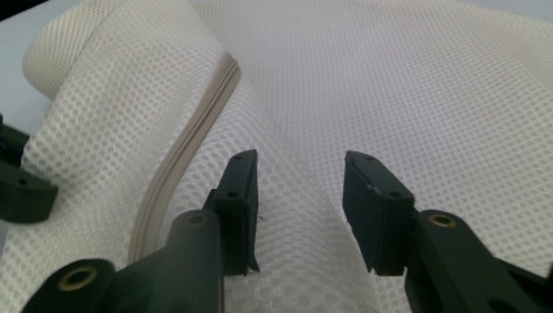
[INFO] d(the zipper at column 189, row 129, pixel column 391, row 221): 10.7 centimeters
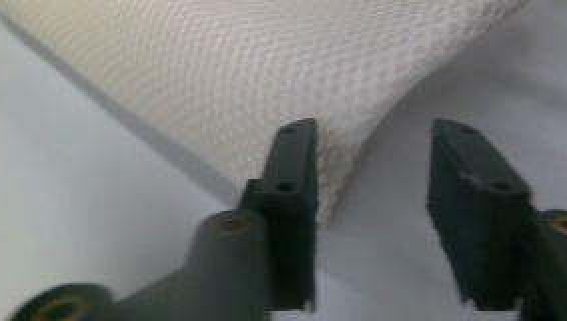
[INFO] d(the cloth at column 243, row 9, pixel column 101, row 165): 8.5 centimeters
